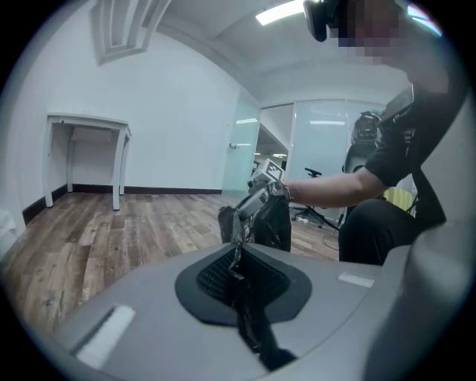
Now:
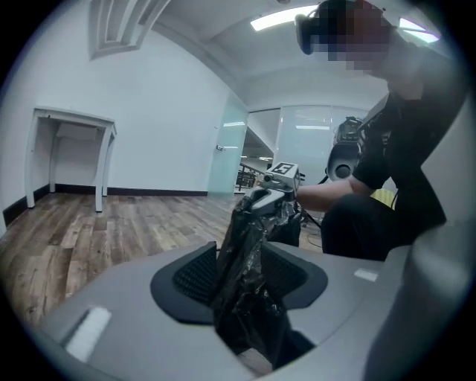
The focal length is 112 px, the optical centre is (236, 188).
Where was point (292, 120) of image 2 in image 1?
[306, 115]
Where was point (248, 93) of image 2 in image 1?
[259, 89]
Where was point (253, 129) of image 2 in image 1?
[267, 126]
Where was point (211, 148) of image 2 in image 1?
[224, 146]
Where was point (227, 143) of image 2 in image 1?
[241, 141]
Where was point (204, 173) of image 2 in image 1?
[218, 172]
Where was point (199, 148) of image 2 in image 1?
[213, 147]
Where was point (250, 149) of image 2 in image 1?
[264, 146]
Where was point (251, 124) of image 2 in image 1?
[263, 121]
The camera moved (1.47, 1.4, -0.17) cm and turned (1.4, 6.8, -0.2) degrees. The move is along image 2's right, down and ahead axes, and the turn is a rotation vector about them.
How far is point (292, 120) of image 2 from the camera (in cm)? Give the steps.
In image 1: (306, 115)
Lens distortion: too large to triangulate
Estimated depth ≈ 205.9 cm
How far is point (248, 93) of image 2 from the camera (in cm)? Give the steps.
In image 1: (259, 89)
Lens distortion: too large to triangulate
Estimated depth ≈ 256.0 cm
